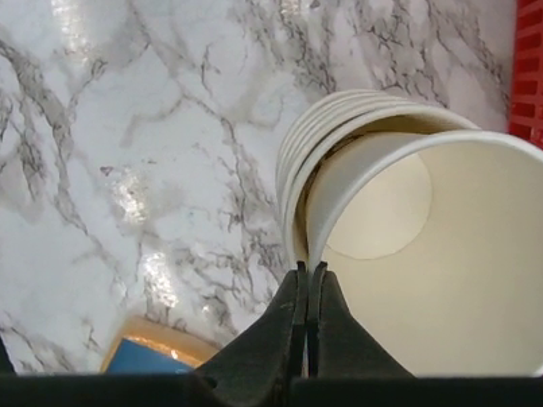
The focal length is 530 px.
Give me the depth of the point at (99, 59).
14.5 inches
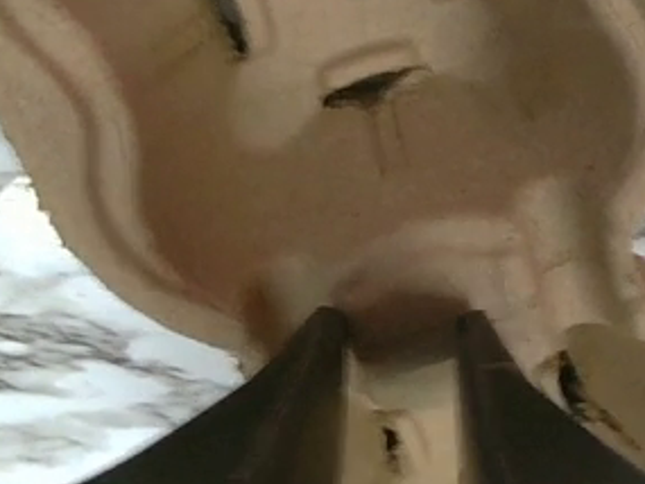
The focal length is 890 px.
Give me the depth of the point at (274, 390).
4.1 inches
